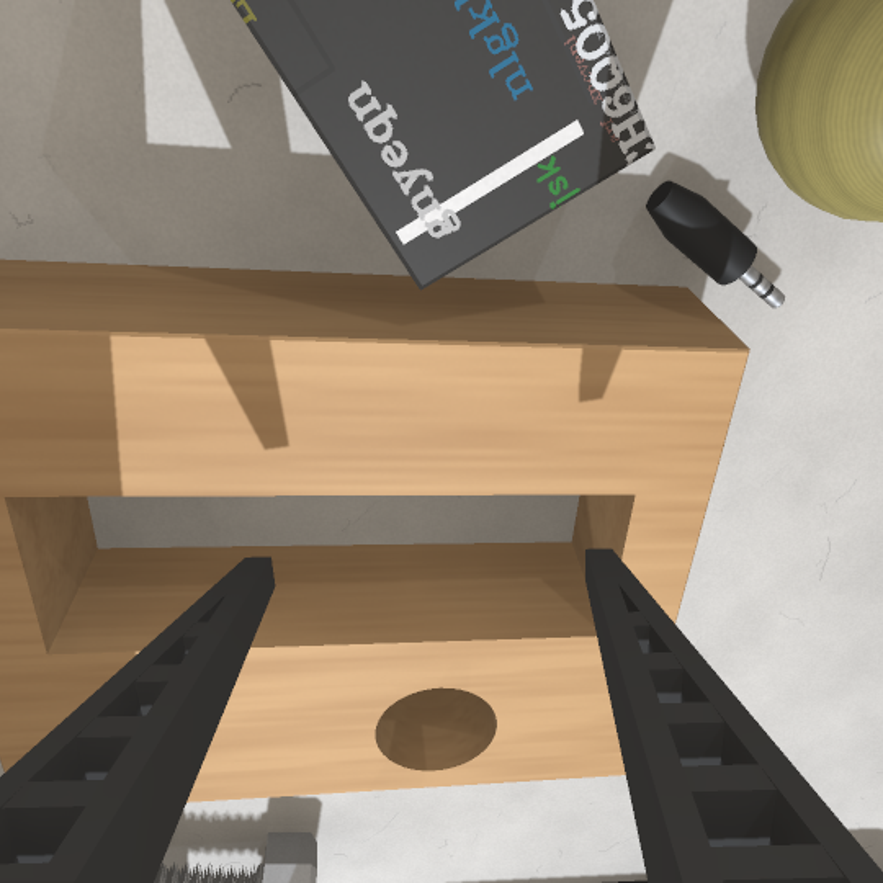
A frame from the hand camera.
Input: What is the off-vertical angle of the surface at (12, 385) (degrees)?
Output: 90°.
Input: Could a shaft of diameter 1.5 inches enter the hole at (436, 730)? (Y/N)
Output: N.
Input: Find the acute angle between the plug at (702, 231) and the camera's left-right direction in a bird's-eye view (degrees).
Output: 37°.
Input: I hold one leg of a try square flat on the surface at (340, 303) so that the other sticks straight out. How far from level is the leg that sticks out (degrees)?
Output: 0°.
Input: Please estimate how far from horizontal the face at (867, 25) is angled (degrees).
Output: 52°.
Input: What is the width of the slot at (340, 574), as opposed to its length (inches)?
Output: 1.4 inches.
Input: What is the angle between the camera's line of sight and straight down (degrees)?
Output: 31°.
